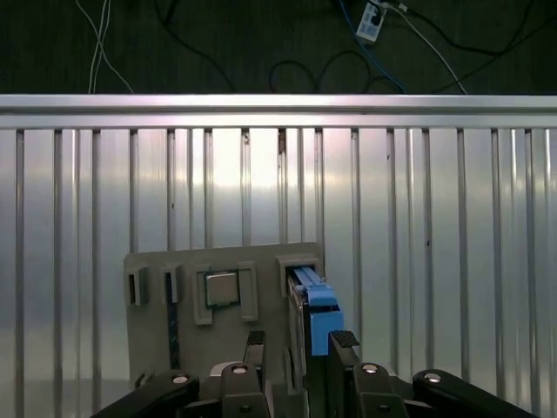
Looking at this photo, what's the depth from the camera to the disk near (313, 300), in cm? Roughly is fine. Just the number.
21
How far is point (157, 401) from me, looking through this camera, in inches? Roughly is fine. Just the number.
4
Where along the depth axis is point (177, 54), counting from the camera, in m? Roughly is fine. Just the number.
1.20
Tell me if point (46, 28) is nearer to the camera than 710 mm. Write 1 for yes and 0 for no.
0
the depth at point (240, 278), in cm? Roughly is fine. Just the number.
36
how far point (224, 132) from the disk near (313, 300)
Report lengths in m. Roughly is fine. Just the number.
0.23
